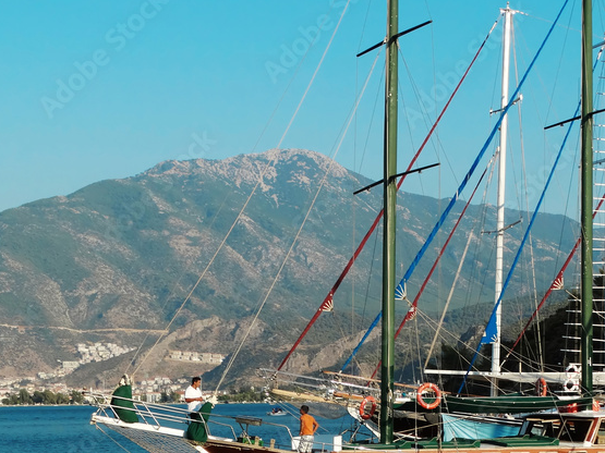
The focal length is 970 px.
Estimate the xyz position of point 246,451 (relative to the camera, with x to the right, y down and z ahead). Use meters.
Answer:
(-1.87, 7.58, 32.61)

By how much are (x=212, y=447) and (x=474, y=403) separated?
12934 mm

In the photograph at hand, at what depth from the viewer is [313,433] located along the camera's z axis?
1365 inches

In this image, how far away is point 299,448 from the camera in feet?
108

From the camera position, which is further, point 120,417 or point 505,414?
point 505,414

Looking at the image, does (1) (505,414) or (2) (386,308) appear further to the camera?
(1) (505,414)

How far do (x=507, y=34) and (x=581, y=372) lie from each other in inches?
994

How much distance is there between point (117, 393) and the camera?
107ft

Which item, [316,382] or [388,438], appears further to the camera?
[316,382]

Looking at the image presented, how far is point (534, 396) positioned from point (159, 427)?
52.5 ft

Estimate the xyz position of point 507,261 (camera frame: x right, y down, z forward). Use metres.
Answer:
(12.48, 2.14, 58.39)

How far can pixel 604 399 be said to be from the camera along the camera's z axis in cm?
3763

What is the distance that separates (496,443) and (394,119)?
1287 cm

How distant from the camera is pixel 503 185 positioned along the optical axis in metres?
56.8

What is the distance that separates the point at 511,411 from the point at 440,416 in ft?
17.9

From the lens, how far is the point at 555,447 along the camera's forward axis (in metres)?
34.5

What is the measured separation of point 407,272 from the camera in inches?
1721

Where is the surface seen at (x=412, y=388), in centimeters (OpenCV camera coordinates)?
(522, 769, 4556)

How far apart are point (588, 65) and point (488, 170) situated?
15934mm

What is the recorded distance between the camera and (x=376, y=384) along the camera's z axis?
4390 cm

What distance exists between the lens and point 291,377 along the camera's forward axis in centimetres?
4029
